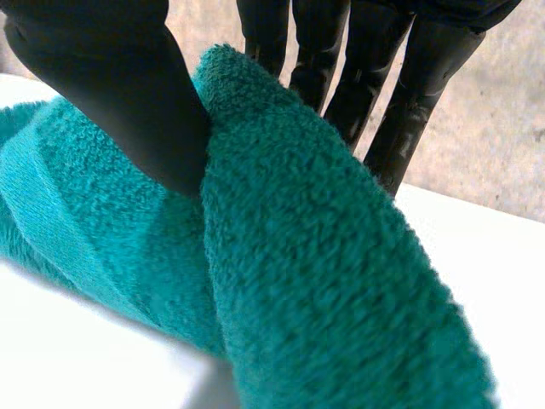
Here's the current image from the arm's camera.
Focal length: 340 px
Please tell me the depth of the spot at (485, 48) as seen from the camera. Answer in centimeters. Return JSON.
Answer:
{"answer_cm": 40.1}
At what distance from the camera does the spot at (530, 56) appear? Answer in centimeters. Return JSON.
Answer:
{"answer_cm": 38.8}
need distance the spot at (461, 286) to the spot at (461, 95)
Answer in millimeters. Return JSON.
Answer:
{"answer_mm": 265}
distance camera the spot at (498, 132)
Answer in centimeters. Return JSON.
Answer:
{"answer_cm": 42.0}
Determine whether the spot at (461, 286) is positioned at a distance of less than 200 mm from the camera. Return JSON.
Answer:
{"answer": false}
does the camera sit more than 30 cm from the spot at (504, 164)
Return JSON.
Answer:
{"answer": true}
